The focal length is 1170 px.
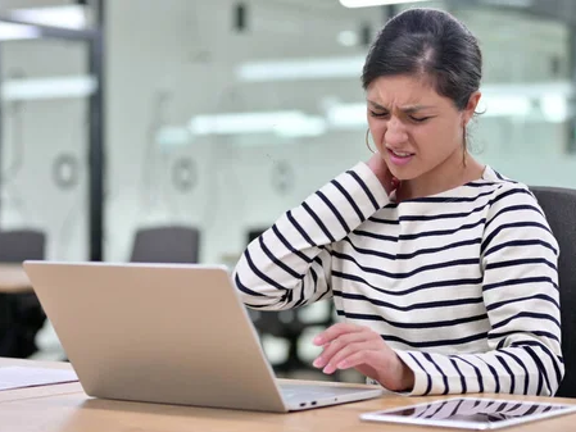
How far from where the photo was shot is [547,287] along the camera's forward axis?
1699 millimetres

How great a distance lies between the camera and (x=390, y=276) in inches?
74.4

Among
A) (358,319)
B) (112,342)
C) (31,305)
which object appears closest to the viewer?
(112,342)

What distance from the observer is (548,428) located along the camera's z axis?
128 centimetres

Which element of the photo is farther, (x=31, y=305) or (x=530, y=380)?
(x=31, y=305)

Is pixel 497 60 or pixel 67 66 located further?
pixel 67 66

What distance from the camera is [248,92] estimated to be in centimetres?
672

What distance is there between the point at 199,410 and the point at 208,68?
5.49 metres

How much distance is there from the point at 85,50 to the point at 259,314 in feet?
7.07

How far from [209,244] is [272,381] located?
5.55 meters

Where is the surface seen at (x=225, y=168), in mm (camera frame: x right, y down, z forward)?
(-365, -275, 6794)

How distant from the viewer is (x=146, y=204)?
23.0ft

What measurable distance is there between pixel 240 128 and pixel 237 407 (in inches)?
211

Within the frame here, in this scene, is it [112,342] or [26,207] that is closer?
[112,342]

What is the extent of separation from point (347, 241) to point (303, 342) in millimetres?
4784

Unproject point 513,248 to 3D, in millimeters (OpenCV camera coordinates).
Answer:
(337, 48, 1753)

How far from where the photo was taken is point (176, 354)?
57.1 inches

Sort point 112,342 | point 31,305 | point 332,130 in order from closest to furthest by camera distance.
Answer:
point 112,342, point 31,305, point 332,130

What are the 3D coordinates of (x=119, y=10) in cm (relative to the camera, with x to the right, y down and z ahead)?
(-101, -123, 701)

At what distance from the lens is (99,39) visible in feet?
22.9

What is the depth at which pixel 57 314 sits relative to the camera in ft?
5.07

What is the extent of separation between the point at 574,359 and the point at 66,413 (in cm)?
79

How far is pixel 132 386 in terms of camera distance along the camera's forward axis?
1.54m
